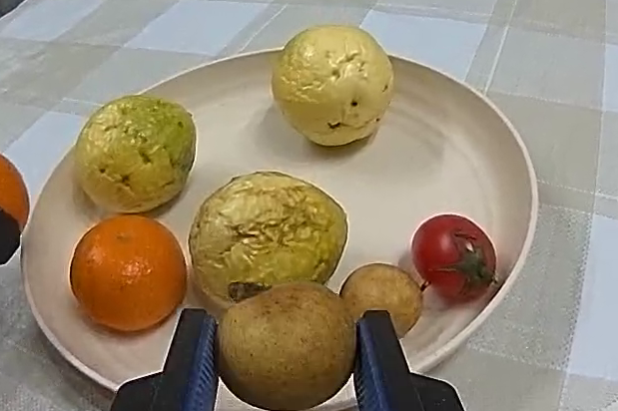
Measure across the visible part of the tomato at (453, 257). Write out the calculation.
Actual size ≈ 2.7 cm
Opposite edges: (426, 285), (482, 229)
Apparent size = √((482 − 426)² + (285 − 229)²) = 79 px
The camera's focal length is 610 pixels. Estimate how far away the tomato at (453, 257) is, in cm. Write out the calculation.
Distance from the camera = focal length × actual size ÷ apparent size = 610 × 2.7 ÷ 79 = 20.8 cm
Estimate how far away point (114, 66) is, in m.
0.397
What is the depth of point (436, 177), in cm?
26.2
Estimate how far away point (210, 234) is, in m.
0.201
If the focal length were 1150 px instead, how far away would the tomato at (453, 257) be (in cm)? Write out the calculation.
Distance from the camera = focal length × actual size ÷ apparent size = 1150 × 2.7 ÷ 79 = 39.3 cm
